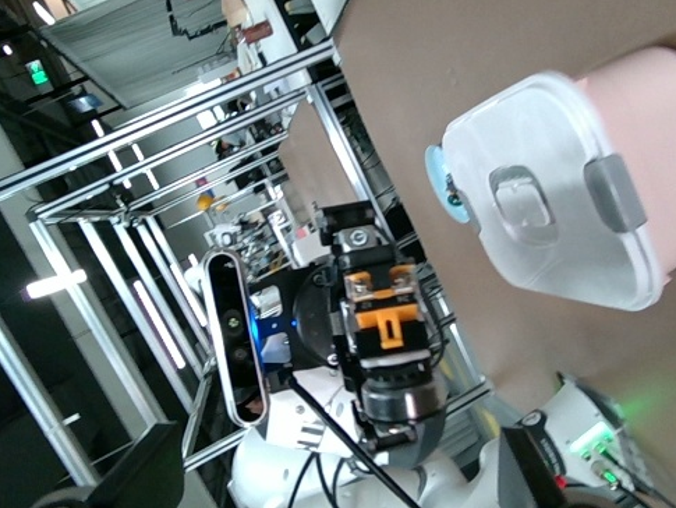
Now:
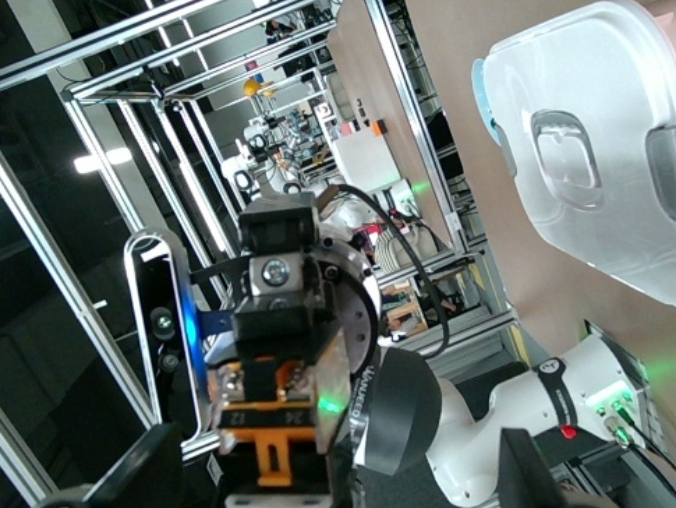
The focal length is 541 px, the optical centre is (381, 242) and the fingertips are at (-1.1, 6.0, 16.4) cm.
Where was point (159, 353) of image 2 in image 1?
[230, 350]
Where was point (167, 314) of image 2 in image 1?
[236, 315]
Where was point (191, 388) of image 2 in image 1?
[258, 378]
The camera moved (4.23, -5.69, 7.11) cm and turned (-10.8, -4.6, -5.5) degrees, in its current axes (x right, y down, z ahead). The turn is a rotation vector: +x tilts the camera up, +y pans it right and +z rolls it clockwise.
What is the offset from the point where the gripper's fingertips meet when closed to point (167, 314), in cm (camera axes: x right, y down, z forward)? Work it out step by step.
Same point in image 1: (236, 315)
Lens distortion: small
Without the rotation = (236, 315) rotated by (10.8, 4.6, 5.5) degrees = (281, 200)
Parallax in x = 281 - 167 = 114 px
Pixels from centre = 281 - 381 = -100 px
Depth = (focal length × move right - pixels from centre × move ahead) / parallax = (541 × 4.23 - (-100) × 7.11) / 114 = (2288.43 - (-711)) / 114 = 2999.43 / 114 = 26.3 cm
Right of the camera = (x - centre x) × depth / focal length = (167 - 381) × 26.3 / 541 = -10.4 cm
Down from the camera = (y - centre y) × depth / focal length = (314 - 242) × 26.3 / 541 = 3.5 cm
From the fingertips = (right, down, depth) - fingertips = (-10.4, 3.5, 26.3) - (-1.1, 6.0, 16.4) = (-9.3, -2.5, 9.9) cm
Would closing now pinch that exact spot? no
